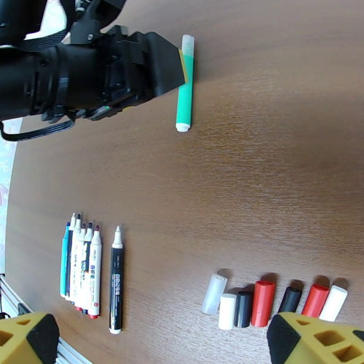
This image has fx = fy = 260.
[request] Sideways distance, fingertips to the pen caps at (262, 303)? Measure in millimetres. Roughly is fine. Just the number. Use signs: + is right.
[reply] 75
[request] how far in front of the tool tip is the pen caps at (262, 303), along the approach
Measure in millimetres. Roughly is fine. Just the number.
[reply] 69
